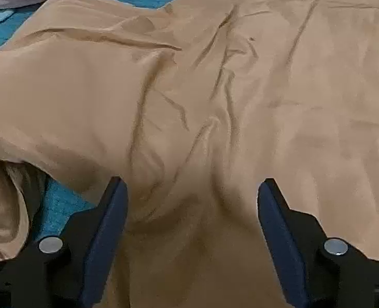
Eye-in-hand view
The estimated depth of the tan jacket near (320, 131) from the camera is 178 millimetres.
A straight line from pixel (73, 265) to the tan jacket near (320, 131) would be 155 millimetres long.
In the depth comparison of pixel (13, 22) and pixel (118, 35), the closer one is pixel (118, 35).
